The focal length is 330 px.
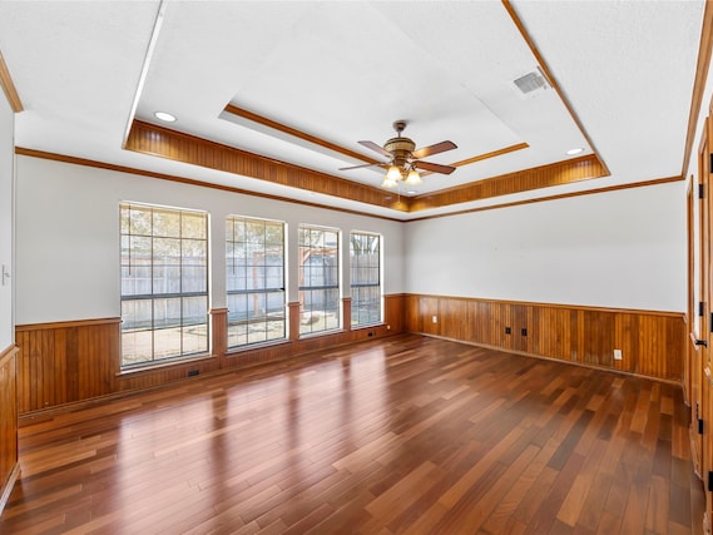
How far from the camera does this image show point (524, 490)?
2.05 meters

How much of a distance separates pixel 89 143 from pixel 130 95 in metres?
1.19

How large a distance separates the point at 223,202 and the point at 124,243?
48.1 inches

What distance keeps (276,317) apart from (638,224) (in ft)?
16.6

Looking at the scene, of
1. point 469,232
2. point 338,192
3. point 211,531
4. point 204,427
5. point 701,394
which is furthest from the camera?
point 469,232

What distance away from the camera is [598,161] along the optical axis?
12.2 ft

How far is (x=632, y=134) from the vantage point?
2730 mm

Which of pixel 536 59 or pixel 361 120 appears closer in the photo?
pixel 536 59

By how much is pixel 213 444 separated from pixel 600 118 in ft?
12.7

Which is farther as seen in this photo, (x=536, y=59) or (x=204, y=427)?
(x=204, y=427)

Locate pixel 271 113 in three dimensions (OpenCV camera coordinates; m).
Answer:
(-0.77, -1.39, 3.01)

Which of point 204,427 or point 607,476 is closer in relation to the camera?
point 607,476

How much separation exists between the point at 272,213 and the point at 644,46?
13.8 feet

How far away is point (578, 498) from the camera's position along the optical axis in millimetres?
1985

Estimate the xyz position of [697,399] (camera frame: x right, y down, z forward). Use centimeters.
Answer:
(247, 95, 238)

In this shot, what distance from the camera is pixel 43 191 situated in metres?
3.23

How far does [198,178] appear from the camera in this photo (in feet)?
13.0

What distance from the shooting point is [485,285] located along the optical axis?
224 inches

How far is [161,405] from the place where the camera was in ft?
10.9

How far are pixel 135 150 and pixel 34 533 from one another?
284 centimetres

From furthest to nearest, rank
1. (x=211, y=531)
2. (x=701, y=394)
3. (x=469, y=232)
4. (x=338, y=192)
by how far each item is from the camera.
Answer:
(x=469, y=232), (x=338, y=192), (x=701, y=394), (x=211, y=531)

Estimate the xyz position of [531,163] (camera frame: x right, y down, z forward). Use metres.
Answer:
(2.18, -1.29, 4.10)

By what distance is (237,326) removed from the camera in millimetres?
4629
